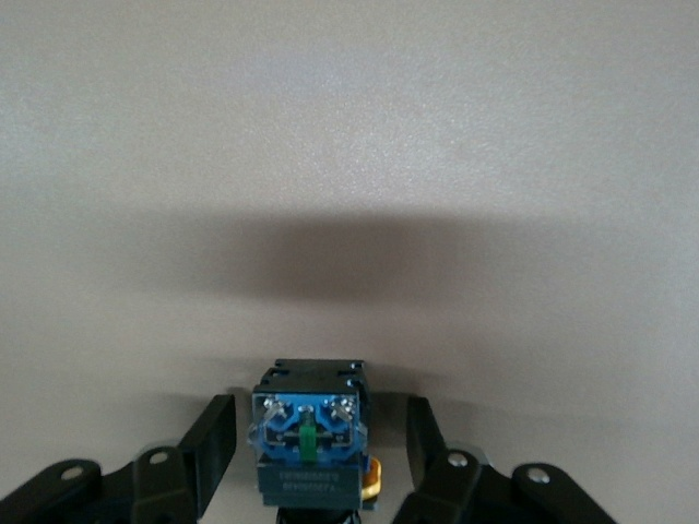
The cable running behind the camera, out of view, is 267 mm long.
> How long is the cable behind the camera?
The cable is 267 mm long.
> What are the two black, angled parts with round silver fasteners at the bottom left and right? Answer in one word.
Gripper
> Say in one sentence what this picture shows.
The picture shows a small blue and black component between the two black fingers of a gripper, against a plain pale surface.
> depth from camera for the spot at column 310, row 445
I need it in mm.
130 mm
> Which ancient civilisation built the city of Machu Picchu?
Machu Picchu was built by the Inca.
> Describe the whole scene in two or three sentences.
A small block-shaped component with a black top, a clear blue section and a green part in the middle sits between two black gripper fingers at the bottom of the picture. Behind it is a plain, pale grey surface with a soft dark shadow across the middle. A shiny yellow-orange piece shows at the right side of the component.
